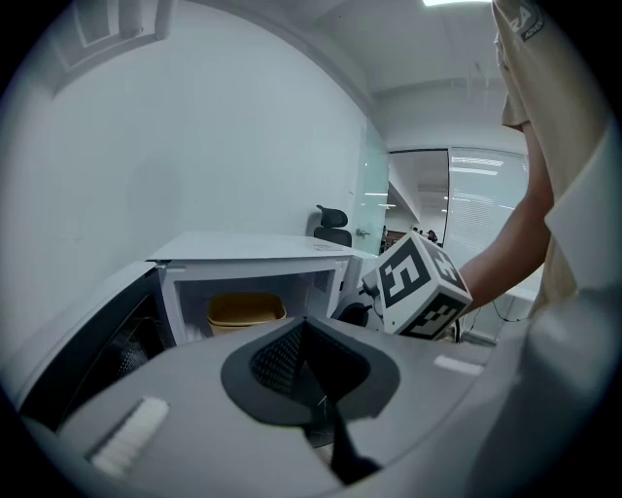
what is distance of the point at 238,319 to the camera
29.3 centimetres.
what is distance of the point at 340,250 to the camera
33.8 centimetres.
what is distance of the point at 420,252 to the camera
10.6 centimetres.
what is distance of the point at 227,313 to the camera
29.9 centimetres.
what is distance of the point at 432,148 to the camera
151.3 centimetres.
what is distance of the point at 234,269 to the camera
18.3 centimetres.
